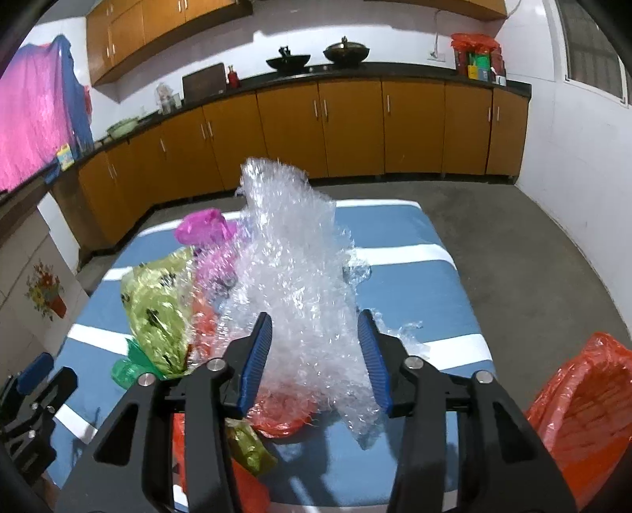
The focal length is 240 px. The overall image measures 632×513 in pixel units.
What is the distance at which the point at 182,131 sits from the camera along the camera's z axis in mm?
1314

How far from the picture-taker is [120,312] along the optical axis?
0.248 metres

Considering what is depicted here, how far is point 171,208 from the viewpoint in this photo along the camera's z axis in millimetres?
1723

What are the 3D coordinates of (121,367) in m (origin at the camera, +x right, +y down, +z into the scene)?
(-0.138, 0.079, 0.117)

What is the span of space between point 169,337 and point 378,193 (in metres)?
1.439

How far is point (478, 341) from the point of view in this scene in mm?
171

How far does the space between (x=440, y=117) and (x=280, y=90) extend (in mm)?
992

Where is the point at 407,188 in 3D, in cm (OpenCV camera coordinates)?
(59.2, -44.0, 145.1)

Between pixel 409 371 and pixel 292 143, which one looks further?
pixel 292 143

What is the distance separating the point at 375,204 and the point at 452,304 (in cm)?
20.5

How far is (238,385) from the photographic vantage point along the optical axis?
66 millimetres

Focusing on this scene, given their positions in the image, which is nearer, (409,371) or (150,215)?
(409,371)

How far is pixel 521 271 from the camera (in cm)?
80.0

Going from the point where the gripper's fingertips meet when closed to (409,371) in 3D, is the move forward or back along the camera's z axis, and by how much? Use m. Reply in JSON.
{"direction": "back", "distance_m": 0.060}

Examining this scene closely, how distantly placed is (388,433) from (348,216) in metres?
0.279

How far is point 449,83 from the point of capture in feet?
3.370

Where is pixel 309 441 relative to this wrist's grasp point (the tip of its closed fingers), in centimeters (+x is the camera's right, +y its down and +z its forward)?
(-0.5, 9.2, 0.4)

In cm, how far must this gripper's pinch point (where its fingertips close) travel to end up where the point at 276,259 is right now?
4.2

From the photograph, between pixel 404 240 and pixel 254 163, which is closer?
pixel 254 163

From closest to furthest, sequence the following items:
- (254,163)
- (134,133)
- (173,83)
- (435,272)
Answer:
(254,163), (435,272), (134,133), (173,83)

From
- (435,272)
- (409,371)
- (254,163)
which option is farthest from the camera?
(435,272)

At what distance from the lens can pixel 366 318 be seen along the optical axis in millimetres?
104

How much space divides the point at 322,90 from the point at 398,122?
0.491m

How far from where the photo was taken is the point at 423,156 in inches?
54.38

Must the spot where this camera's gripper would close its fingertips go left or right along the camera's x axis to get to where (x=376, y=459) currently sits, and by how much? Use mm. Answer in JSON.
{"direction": "right", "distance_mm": 39}

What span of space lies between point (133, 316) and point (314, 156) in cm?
146.4

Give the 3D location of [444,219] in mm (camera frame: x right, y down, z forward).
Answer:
(676, -193, 1149)
